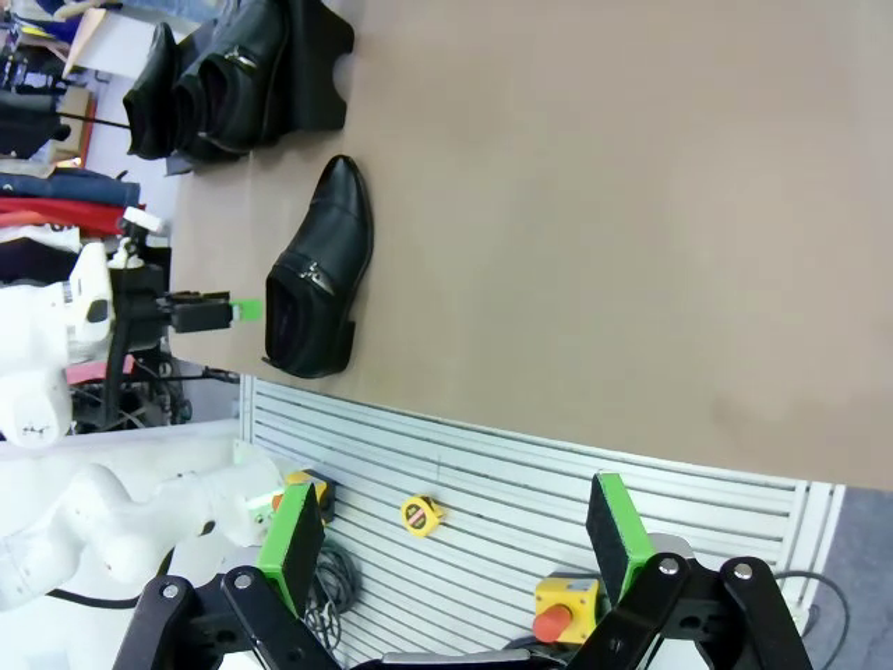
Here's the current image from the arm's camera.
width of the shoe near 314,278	99 mm
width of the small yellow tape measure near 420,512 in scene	58 mm
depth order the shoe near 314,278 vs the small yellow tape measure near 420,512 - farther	the small yellow tape measure
